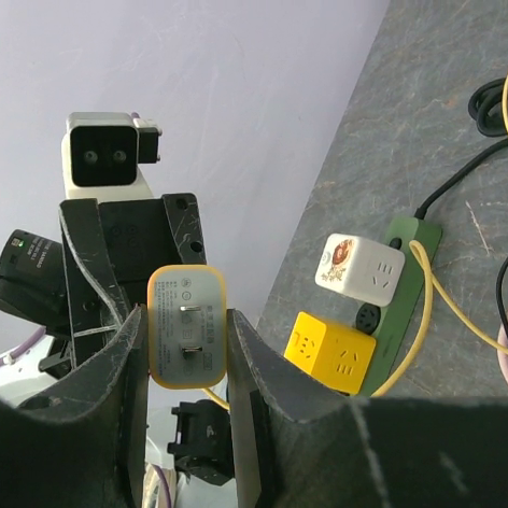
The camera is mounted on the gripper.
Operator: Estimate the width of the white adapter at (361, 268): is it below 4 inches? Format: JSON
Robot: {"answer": true}
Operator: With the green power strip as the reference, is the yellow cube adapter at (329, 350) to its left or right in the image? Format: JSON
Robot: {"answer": "left"}
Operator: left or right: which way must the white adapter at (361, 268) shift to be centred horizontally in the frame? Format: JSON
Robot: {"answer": "left"}
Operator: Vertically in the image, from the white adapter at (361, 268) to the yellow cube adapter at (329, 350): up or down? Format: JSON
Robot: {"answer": "down"}
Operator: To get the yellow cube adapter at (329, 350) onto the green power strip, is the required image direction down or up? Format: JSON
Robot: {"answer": "up"}
